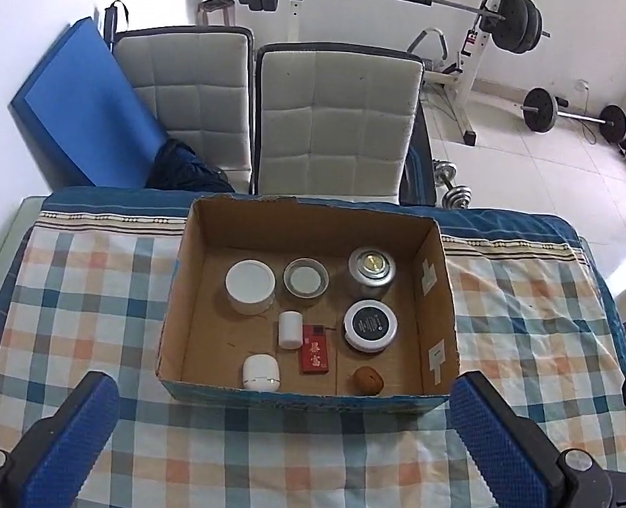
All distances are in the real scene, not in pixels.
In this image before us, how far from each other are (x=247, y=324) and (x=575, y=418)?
0.533 metres

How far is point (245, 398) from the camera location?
16.59 inches

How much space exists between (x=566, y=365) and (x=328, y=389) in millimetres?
402

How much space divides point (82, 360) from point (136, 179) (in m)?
0.572

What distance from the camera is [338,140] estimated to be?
3.254ft

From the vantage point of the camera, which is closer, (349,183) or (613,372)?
(613,372)

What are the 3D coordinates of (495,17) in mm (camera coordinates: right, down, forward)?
(934, -1171, 1620)

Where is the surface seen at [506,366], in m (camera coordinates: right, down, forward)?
(0.297, 0.169, 0.548)

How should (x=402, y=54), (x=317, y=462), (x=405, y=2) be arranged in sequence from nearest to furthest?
(x=317, y=462)
(x=402, y=54)
(x=405, y=2)

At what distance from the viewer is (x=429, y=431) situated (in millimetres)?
483

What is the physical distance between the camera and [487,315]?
59.3 centimetres

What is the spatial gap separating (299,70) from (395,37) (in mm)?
1499

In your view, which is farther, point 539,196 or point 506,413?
point 539,196

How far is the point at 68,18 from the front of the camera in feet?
2.203

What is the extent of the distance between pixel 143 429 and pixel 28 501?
1.481 feet

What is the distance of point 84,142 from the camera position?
0.742 metres

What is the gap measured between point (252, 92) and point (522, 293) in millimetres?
762

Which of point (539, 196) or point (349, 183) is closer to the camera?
point (349, 183)

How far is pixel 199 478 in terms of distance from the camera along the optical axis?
0.419 metres

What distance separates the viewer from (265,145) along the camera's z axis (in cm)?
97.3

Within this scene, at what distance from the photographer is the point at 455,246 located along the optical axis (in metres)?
0.658

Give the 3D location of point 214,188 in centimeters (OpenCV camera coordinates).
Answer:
(-25.9, -17.3, 103.4)

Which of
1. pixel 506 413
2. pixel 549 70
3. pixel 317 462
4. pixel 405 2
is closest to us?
pixel 506 413
